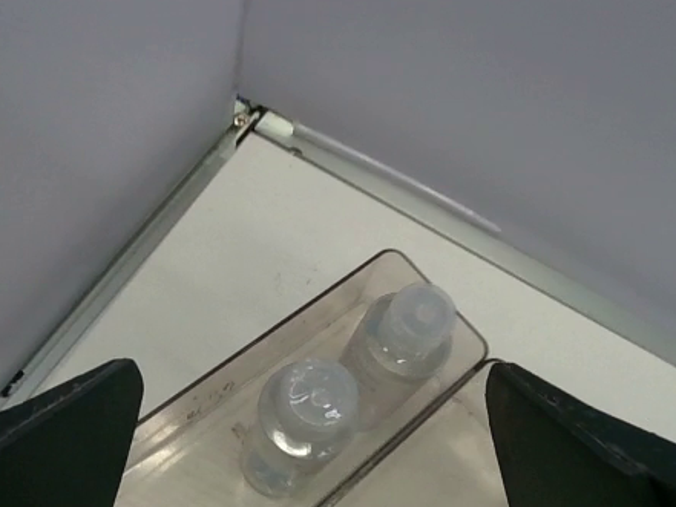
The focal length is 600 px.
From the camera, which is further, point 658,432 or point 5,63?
point 658,432

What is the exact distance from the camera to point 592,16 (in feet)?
1.000

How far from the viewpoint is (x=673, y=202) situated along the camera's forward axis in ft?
1.183

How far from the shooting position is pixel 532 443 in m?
0.115

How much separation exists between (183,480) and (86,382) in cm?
20.0

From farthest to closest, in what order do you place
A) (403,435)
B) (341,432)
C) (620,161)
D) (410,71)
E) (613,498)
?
(410,71)
(620,161)
(403,435)
(341,432)
(613,498)

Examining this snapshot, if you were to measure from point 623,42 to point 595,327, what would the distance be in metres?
0.192

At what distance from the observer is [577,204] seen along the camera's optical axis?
39.8 centimetres

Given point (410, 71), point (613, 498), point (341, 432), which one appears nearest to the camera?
point (613, 498)

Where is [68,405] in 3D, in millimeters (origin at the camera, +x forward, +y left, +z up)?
(109, 51, -28)

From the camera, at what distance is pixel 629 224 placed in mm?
389

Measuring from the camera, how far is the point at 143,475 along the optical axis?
0.967 ft

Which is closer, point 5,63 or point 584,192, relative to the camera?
point 5,63

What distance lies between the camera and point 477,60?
354 mm

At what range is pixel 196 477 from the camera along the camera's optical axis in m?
0.301

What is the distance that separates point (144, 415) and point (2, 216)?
114 millimetres

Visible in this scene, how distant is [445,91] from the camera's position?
38.1cm

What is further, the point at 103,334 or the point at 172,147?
the point at 172,147

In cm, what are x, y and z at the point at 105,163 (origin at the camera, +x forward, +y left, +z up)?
(32.8, 12.6, 4.9)

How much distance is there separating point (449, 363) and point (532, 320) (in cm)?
10.7

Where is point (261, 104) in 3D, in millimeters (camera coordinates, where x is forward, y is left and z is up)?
(466, 58, 112)

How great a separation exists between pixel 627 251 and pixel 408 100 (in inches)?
7.10

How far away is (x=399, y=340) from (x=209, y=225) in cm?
18.7
